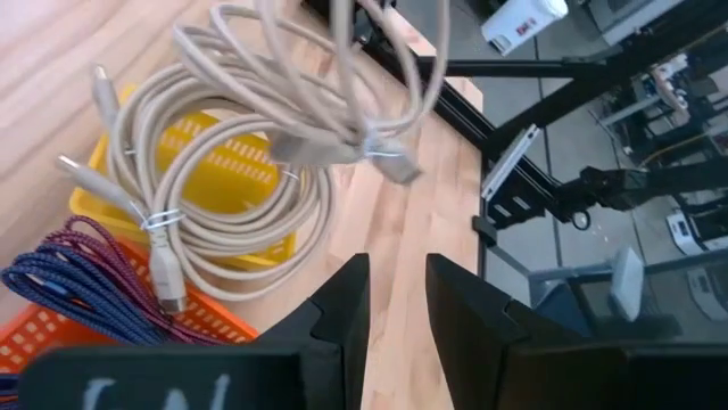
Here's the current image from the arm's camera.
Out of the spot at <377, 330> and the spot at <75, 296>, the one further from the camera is the spot at <377, 330>.
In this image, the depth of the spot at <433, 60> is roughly 59.4 centimeters.
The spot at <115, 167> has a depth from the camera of 22.9 centimeters.
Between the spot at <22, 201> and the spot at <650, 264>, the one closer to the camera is the spot at <22, 201>.
